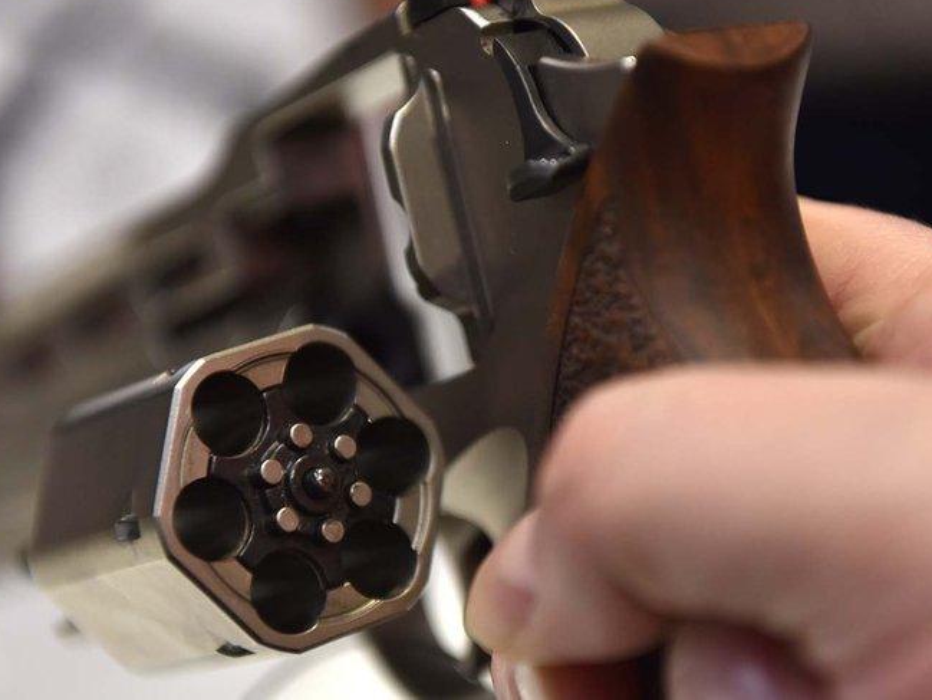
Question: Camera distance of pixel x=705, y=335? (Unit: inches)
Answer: 7.4 in

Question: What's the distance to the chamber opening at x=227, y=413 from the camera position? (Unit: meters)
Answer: 0.217 m

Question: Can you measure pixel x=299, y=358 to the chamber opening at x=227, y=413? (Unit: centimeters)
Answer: 1.2 cm

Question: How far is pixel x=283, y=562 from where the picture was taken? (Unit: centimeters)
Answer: 21.3 cm

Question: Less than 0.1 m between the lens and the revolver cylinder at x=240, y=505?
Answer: No

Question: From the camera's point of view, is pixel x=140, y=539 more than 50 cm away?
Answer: No

